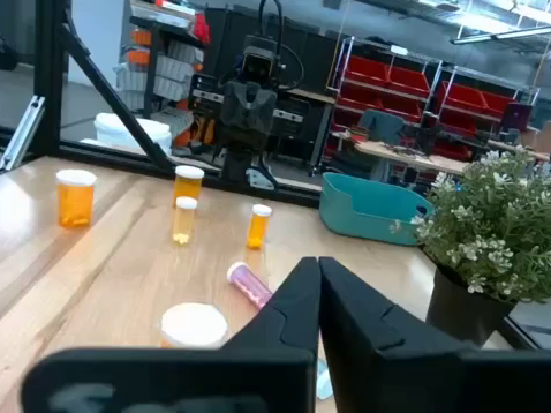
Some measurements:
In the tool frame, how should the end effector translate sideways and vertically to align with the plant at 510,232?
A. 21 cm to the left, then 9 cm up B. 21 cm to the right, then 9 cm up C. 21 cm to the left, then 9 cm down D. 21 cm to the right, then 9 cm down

D.

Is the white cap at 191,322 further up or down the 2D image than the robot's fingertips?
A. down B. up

A.

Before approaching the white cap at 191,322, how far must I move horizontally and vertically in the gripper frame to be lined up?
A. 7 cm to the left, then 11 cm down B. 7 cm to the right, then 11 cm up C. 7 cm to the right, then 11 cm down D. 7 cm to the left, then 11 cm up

A.

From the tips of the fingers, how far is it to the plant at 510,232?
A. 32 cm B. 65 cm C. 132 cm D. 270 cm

A.

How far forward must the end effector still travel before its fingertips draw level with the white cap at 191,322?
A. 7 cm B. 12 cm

B.

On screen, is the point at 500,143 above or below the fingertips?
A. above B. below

A.

